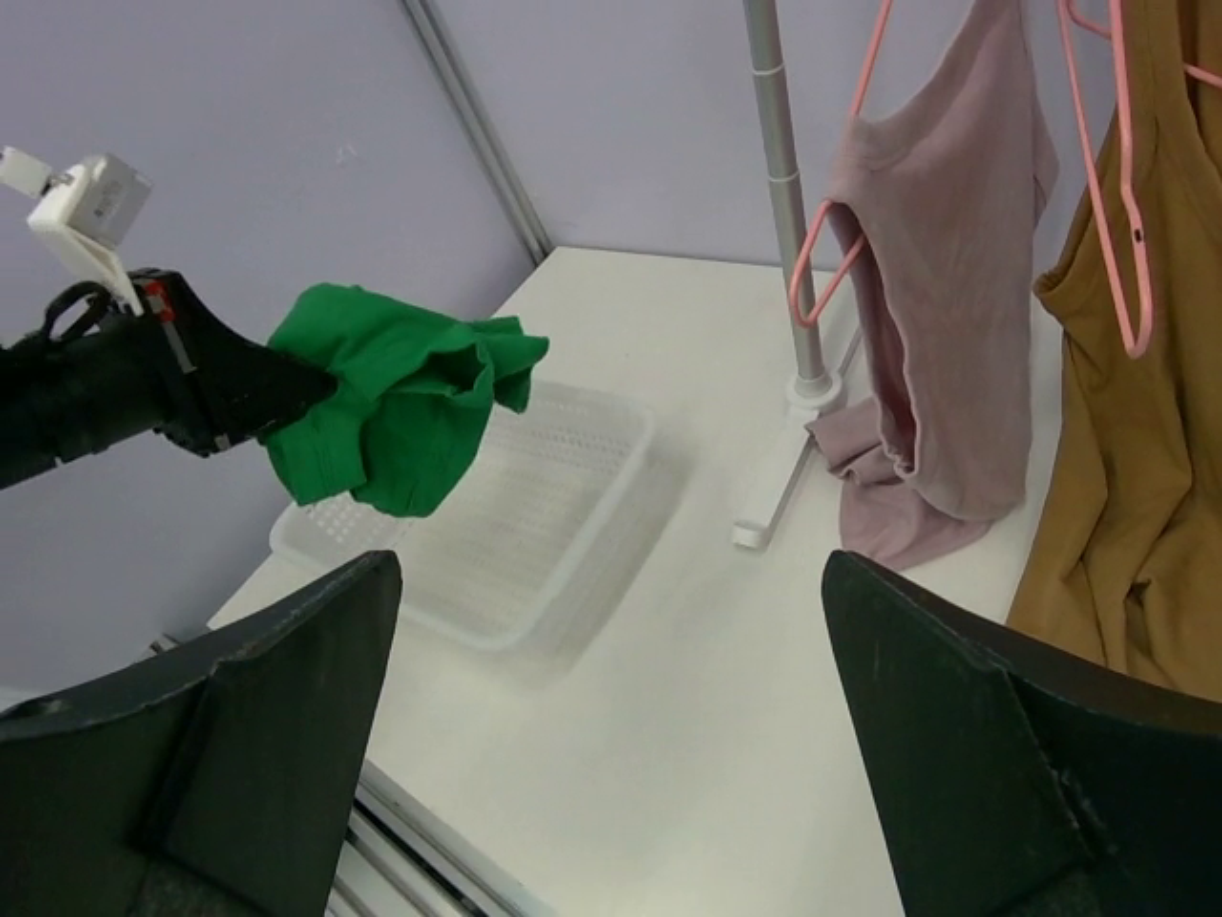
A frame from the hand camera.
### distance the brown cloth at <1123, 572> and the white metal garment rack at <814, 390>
30.2 centimeters.

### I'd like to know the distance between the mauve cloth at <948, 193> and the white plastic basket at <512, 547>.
50.2 centimeters.

